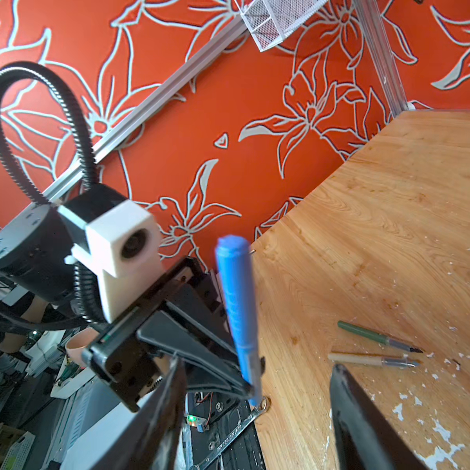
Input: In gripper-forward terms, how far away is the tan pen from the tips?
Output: ~18.8 cm
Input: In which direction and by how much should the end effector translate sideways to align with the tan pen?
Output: right: 15.6 cm
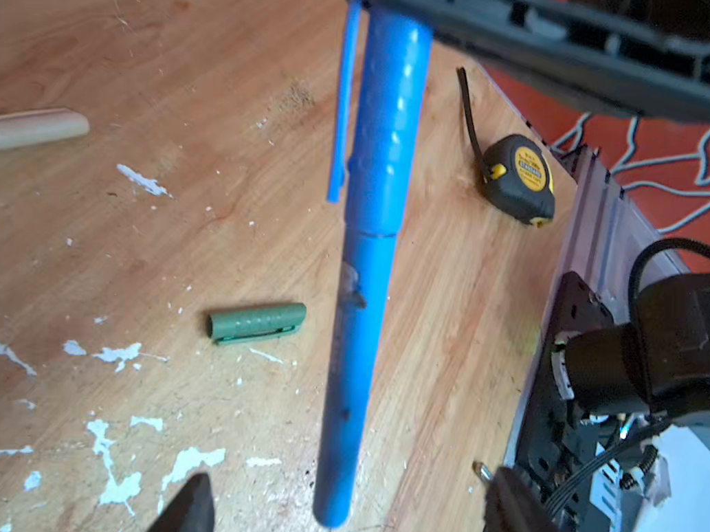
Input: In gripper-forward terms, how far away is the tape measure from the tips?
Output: ~33.0 cm
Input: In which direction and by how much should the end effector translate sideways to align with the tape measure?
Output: right: 15.7 cm
